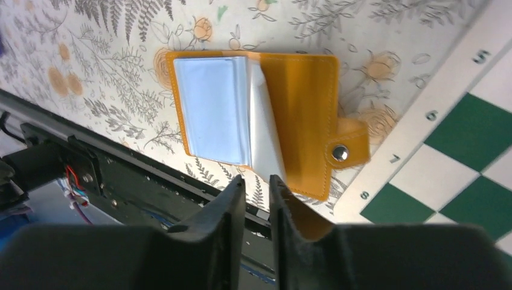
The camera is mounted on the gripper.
The card holder located at (x=320, y=142), the chequered board located at (x=450, y=186): which is nearer to the fingertips? Answer in JSON.

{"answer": "card holder"}

